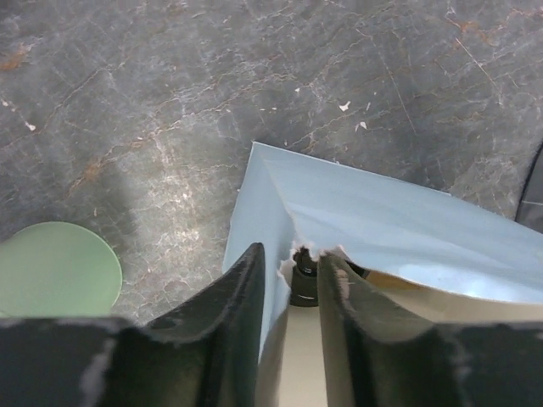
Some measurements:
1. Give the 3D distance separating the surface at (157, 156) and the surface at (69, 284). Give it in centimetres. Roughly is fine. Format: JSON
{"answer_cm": 12}
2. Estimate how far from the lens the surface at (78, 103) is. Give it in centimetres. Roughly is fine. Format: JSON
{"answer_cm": 31}
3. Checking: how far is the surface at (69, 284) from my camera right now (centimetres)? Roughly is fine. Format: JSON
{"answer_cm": 28}
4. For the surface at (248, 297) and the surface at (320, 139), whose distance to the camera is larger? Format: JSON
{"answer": "surface at (320, 139)"}
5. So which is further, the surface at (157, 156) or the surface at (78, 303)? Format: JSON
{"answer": "surface at (157, 156)"}
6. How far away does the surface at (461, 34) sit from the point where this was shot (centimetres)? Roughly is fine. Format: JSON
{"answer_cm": 33}
